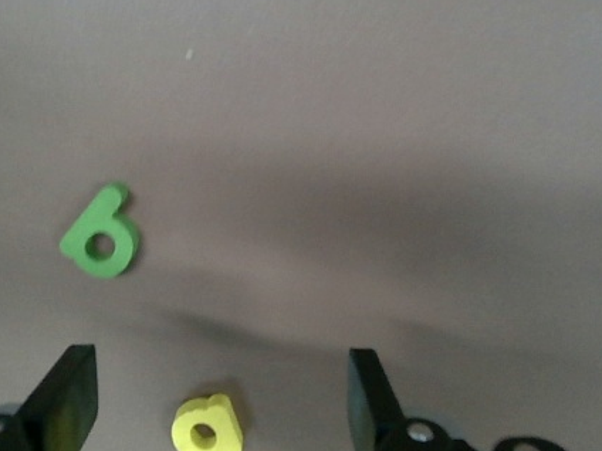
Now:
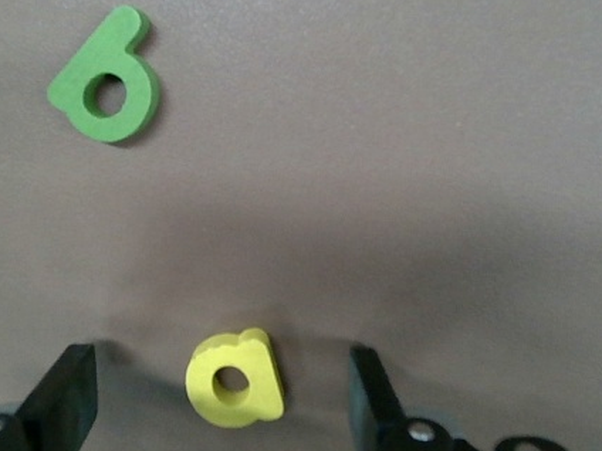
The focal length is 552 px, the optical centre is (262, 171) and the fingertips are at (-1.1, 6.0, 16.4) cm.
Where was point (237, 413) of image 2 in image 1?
out of view
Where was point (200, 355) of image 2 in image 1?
[180, 416]
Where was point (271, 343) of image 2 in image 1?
[232, 403]
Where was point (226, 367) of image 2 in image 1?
[199, 424]
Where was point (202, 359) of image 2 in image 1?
[182, 419]
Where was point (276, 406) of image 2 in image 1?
[236, 448]
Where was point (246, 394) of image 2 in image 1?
[214, 442]
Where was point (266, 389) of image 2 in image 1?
[228, 437]
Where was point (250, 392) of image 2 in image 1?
[217, 440]
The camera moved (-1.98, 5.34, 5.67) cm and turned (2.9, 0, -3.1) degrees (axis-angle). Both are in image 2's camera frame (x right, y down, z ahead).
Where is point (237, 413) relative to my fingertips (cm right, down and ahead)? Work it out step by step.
In image 1: out of view, so can't triangulate
Depth ≈ 14.9 cm
Right of the camera = (x − centre x) × depth / focal length = (237 − 262) × 14.9 / 552 = -0.7 cm
Down from the camera = (y − centre y) × depth / focal length = (413 − 171) × 14.9 / 552 = 6.5 cm
From the fingertips = (right, down, depth) − fingertips = (-0.7, 6.5, 14.9) − (-1.1, 6.0, 16.4) = (0.4, 0.5, -1.5) cm
Between the fingers? yes
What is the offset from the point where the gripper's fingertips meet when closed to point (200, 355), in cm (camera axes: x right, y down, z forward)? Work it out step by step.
In image 1: (180, 416)
Lens distortion: small
With the camera's turn undone = (180, 416) rotated by (-2.9, 0, 3.1) degrees = (164, 445)
Shift in y = 445 − 355 = 90 px
Pixels from centre = 445 − 171 = 274 px
Depth = (focal length × move down − pixels from centre × move ahead) / shift = (552 × 5.34 − 274 × 5.67) / 90 = (2947.68 − 1553.58) / 90 = 1394.1 / 90 = 15.5 cm
Right of the camera = (x − centre x) × depth / focal length = (200 − 262) × 15.5 / 552 = -1.7 cm
Down from the camera = (y − centre y) × depth / focal length = (355 − 171) × 15.5 / 552 = 5.2 cm
From the fingertips = (right, down, depth) − fingertips = (-1.7, 5.2, 15.5) − (-1.1, 6.0, 16.4) = (-0.6, -0.8, -0.9) cm
Between the fingers? yes
